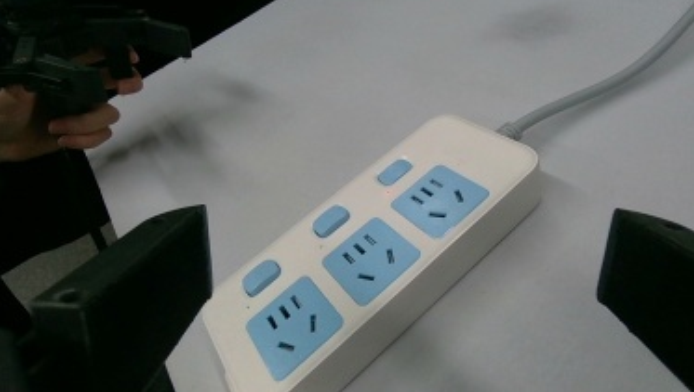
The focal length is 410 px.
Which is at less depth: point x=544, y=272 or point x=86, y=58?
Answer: point x=544, y=272
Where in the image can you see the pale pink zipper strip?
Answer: Can't see any pale pink zipper strip
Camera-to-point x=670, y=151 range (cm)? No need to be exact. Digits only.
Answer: 19
